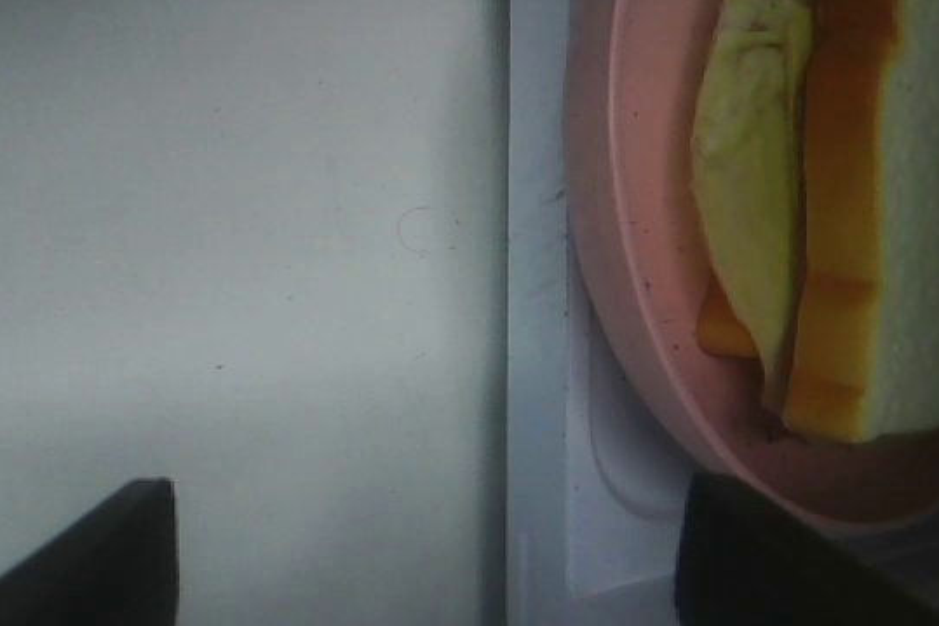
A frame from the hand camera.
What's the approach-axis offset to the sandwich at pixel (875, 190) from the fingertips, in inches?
4.3 in
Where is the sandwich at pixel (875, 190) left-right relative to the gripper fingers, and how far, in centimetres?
11.2 cm right
